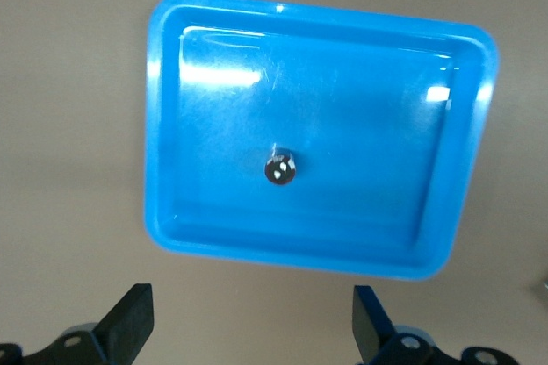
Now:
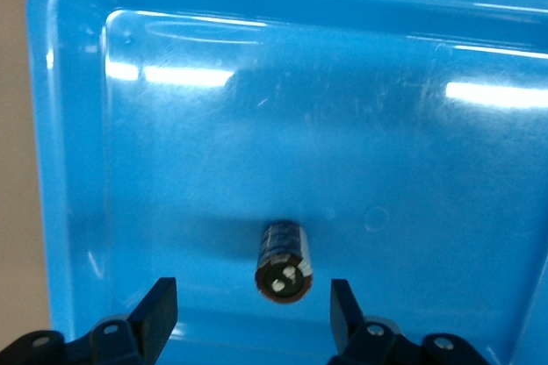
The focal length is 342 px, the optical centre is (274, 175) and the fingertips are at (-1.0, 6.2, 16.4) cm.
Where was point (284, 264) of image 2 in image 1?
[281, 161]
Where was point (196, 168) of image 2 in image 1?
[230, 116]
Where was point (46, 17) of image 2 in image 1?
[159, 32]
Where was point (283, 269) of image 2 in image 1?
[280, 164]
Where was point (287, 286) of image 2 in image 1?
[282, 175]
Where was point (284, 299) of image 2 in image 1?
[280, 182]
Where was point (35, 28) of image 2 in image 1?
[152, 38]
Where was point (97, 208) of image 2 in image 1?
[173, 139]
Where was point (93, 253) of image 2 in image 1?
[169, 165]
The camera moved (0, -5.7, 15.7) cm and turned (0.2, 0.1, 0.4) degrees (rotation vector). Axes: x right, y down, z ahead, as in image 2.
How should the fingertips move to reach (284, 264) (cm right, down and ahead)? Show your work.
In image 1: (281, 161)
Lens distortion: small
Without the rotation = (281, 161) rotated by (-0.2, -0.1, -0.4) degrees = (280, 162)
Shift in y = 162 - 264 = -102 px
Pixels from centre = 162 - 175 = -13 px
Depth = (focal length · move down - pixels from centre · move ahead) / shift = (342 · (-5.7) - (-13) · 15.7) / (-102) = (-1949.4 - (-204.1)) / (-102) = -1745.3 / (-102) = 17.1 cm
Right of the camera = (x - centre x) · depth / focal length = (284 - 274) · 17.1 / 342 = 0.5 cm
Down from the camera = (y - centre y) · depth / focal length = (264 - 175) · 17.1 / 342 = 4.5 cm
From the fingertips = (right, down, depth) - fingertips = (0.5, 4.5, 17.1) - (-1.0, 6.2, 16.4) = (1.5, -1.7, 0.7) cm
Would closing now pinch that exact spot? maybe
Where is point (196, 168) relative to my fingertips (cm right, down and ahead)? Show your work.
In image 1: (230, 116)
Lens distortion: small
Without the rotation = (230, 116) rotated by (-0.2, -0.1, -0.4) degrees = (229, 118)
Shift in y = 118 - 168 = -50 px
Pixels from centre = 118 - 175 = -57 px
Depth = (focal length · move down - pixels from centre · move ahead) / shift = (342 · (-5.7) - (-57) · 15.7) / (-50) = (-1949.4 - (-894.9)) / (-50) = -1054.5 / (-50) = 21.1 cm
Right of the camera = (x - centre x) · depth / focal length = (196 - 274) · 21.1 / 342 = -4.8 cm
Down from the camera = (y - centre y) · depth / focal length = (168 - 175) · 21.1 / 342 = -0.4 cm
From the fingertips = (right, down, depth) - fingertips = (-4.8, -0.4, 21.1) - (-1.0, 6.2, 16.4) = (-3.8, -6.6, 4.7) cm
Would closing now pinch that exact spot? no
